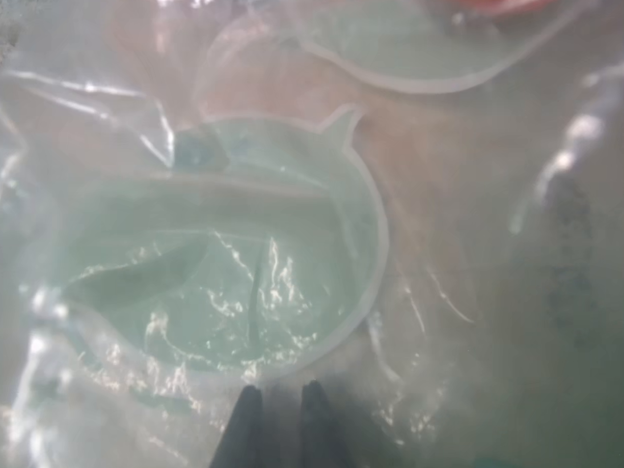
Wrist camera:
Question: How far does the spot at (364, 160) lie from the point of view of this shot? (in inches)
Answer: 4.6 in

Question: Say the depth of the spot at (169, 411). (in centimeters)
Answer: 9.9 cm

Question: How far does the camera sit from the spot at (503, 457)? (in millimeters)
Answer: 98 mm

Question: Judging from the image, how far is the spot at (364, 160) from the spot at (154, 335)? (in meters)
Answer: 0.086 m

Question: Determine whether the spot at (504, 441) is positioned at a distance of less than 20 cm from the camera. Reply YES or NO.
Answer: YES

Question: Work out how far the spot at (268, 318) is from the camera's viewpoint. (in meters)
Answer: 0.108 m

